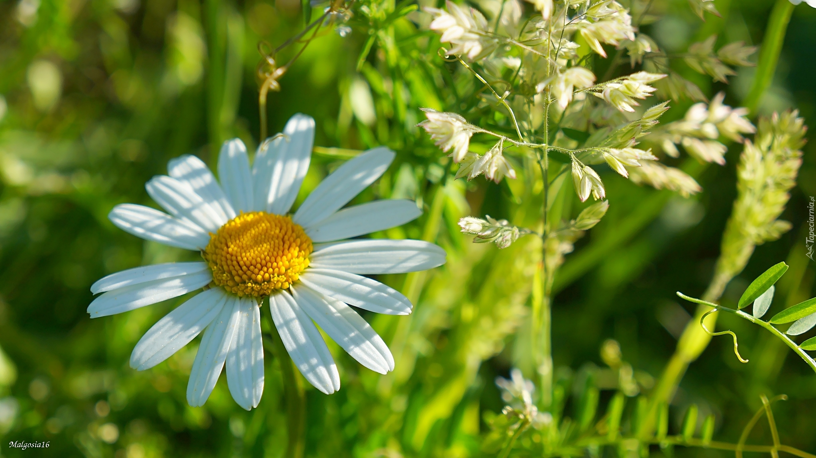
From the image, the width of the white daisy flower located at x=266, y=263 is estimated at 5 centimeters.
The estimated depth of the white daisy flower located at x=266, y=263 from the camera is 11 centimeters.
The object referred to as the white petal located at x=379, y=256 is roughly 2 centimeters long.
